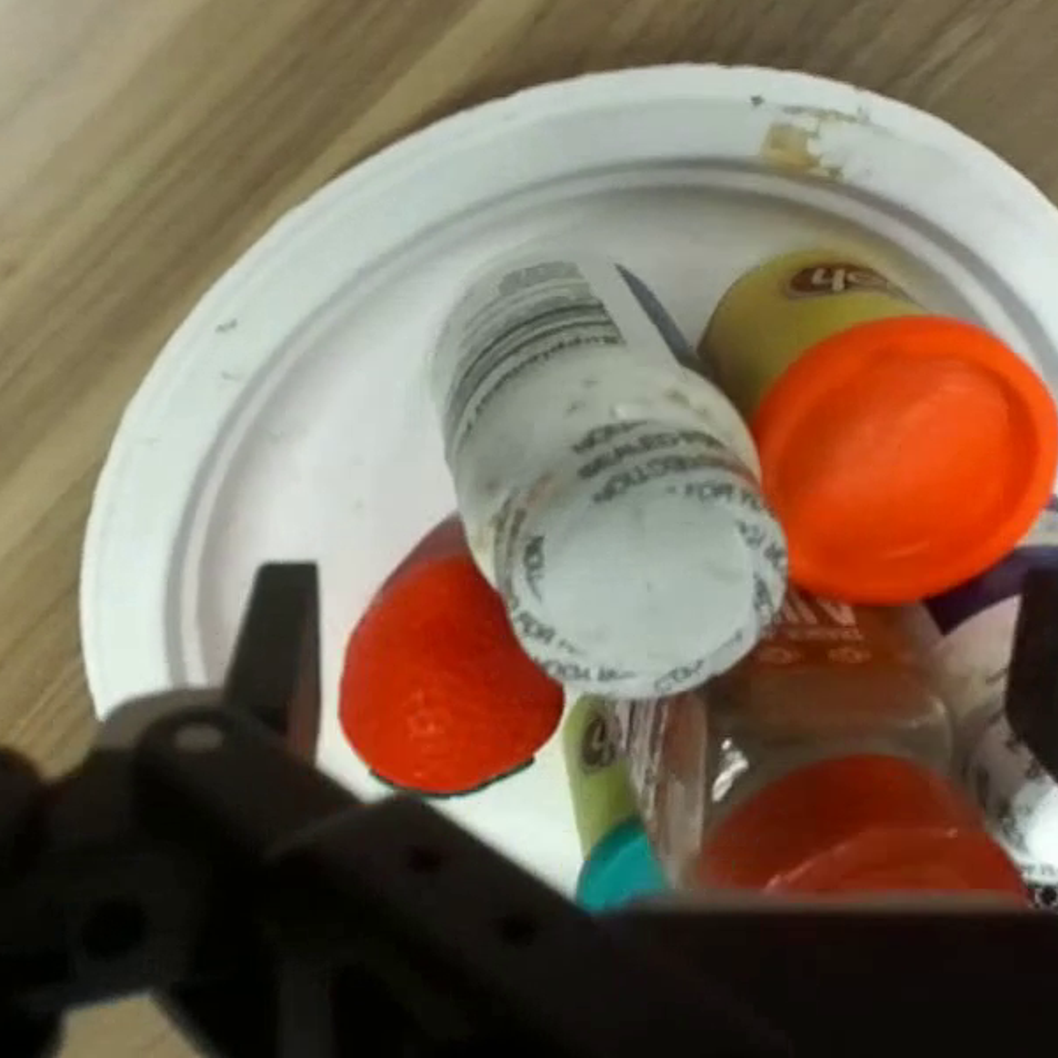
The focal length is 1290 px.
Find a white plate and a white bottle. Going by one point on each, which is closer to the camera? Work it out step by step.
White plate: pixel (692, 164), depth ≈ 21.9 cm
White bottle: pixel (628, 552), depth ≈ 17.4 cm
Comparison: 17.4 < 21.9
Closer: white bottle
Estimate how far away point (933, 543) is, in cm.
20.8
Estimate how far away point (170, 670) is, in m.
0.268
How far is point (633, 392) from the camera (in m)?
0.185
